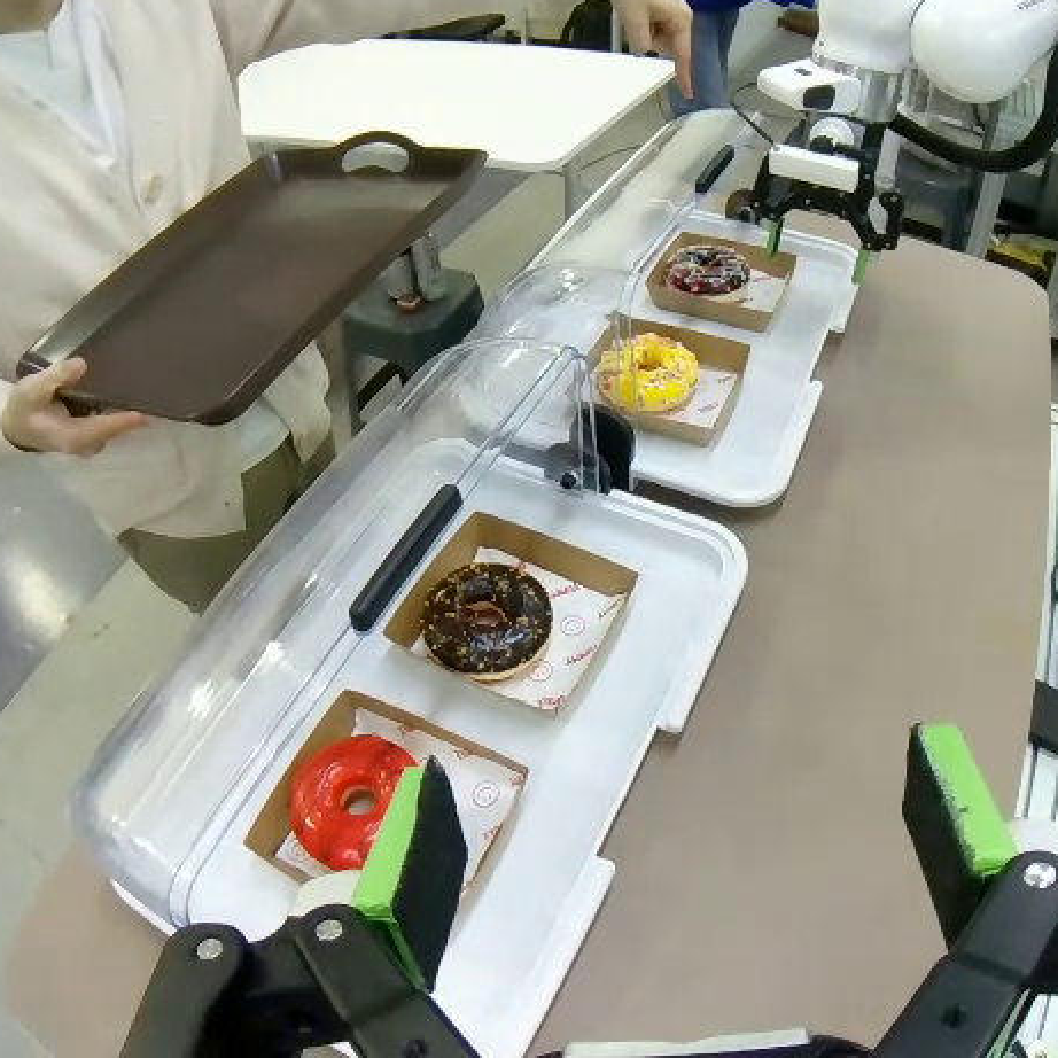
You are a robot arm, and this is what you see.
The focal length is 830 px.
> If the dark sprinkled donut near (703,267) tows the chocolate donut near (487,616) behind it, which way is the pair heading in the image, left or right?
right
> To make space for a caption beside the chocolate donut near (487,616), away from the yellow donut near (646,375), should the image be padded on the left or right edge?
left
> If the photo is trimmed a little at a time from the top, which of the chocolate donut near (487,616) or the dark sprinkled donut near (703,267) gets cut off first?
the dark sprinkled donut
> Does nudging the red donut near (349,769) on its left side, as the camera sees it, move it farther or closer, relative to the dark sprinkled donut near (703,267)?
closer
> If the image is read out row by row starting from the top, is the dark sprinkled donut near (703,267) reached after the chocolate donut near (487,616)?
no
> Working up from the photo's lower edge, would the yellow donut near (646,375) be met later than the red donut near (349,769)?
yes
